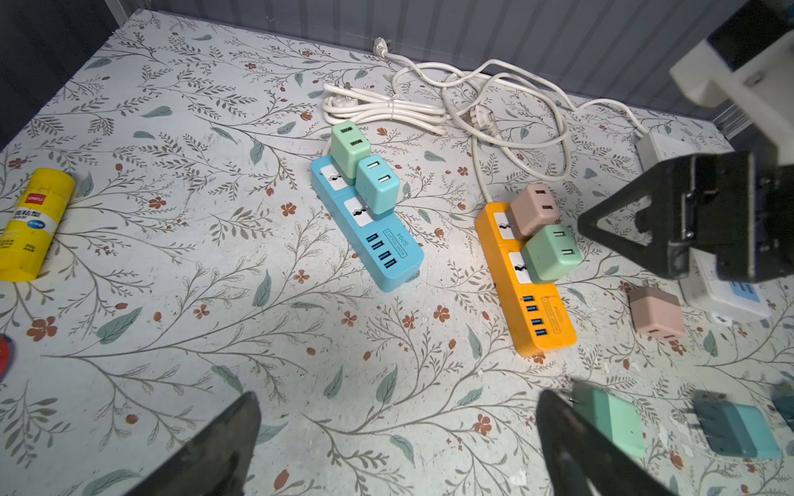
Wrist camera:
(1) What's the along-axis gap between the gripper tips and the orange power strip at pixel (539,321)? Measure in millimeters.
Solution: The orange power strip at pixel (539,321) lies ahead of the gripper tips, along the gripper axis, by 149 millimeters.
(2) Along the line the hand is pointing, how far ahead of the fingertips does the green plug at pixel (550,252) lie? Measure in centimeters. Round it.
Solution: Projected onto the approach axis, the distance from the fingertips to the green plug at pixel (550,252) comes to 17 centimeters.
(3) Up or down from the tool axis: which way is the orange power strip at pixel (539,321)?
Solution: In the gripper's own frame, the vertical direction toward the orange power strip at pixel (539,321) is down.
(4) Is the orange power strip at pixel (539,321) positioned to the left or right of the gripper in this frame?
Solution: Aligning the TCP with the orange power strip at pixel (539,321) requires a shift to the right.
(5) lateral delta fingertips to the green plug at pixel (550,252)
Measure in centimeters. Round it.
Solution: Lining my fingers up with the green plug at pixel (550,252) takes a sideways move of 15 centimeters to the right.
